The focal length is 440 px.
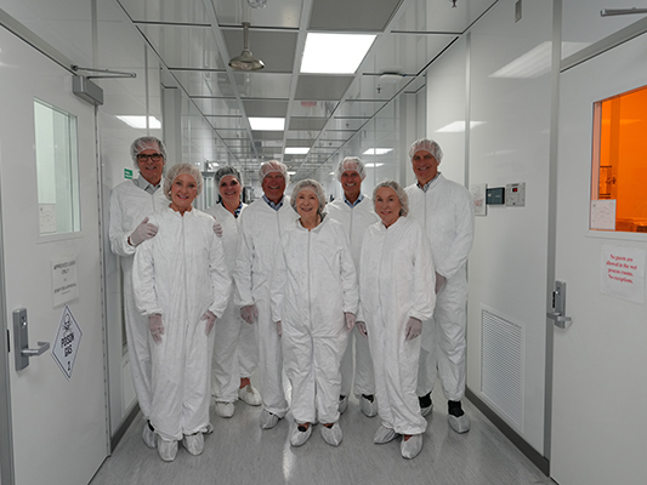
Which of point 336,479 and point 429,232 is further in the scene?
point 429,232

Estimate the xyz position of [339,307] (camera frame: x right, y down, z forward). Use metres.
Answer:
(0.09, 0.37, 2.52)

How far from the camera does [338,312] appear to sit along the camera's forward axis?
2.51 meters

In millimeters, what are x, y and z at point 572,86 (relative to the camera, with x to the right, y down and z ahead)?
(1136, -712, 1988)

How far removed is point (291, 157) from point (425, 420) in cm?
806

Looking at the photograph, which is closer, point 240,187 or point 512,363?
point 512,363

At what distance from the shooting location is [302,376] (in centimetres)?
258

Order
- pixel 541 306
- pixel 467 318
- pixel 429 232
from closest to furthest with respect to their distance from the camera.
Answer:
pixel 541 306
pixel 429 232
pixel 467 318

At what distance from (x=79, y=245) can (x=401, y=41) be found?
2.52 meters

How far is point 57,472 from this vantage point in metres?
1.90

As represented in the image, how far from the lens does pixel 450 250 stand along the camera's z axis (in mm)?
2627

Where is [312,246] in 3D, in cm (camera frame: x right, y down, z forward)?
(-6, 2, 252)

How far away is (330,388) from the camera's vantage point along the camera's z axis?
2564mm

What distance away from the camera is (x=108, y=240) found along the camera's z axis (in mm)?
2485

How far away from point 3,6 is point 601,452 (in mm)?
2859

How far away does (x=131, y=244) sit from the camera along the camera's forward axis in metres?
2.40

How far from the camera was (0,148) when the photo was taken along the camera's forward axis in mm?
1521

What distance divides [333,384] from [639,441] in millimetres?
1466

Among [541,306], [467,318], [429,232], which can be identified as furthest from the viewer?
[467,318]

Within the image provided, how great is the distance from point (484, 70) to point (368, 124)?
3.27 metres

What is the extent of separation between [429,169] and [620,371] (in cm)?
155

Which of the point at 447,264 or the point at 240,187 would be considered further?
the point at 240,187

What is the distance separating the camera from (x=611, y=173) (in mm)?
1809
